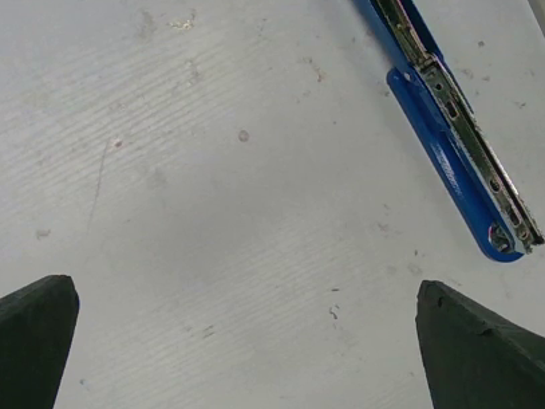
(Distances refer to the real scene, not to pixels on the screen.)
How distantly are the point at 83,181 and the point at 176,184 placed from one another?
0.056 m

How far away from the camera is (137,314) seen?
366 mm

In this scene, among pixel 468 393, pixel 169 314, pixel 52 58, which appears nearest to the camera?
pixel 468 393

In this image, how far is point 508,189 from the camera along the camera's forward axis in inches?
14.43

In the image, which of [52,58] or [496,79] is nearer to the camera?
[52,58]

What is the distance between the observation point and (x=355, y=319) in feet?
1.276

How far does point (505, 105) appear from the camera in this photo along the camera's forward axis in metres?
0.389

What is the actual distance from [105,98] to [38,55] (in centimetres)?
4.5

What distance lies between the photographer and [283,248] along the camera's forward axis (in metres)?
0.376

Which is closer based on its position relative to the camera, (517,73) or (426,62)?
(426,62)

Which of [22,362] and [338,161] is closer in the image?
[22,362]

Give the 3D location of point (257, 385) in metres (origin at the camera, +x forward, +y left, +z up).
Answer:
(0.383, 0.010, -0.121)

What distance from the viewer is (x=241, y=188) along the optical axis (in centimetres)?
36.8

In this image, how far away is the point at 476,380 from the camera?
0.348 feet

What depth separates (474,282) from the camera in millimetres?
399

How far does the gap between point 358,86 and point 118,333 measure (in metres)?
0.219

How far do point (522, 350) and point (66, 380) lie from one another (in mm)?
332

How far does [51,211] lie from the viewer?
352mm

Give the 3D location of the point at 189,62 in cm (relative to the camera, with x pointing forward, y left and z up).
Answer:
(35.6, 5.1, 8.6)

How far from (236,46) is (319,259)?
0.475ft

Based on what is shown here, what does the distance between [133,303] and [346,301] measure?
139 millimetres

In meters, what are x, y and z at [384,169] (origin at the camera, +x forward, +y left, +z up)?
(0.381, -0.073, 0.022)

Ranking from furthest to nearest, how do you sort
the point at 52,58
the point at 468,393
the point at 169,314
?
1. the point at 169,314
2. the point at 52,58
3. the point at 468,393
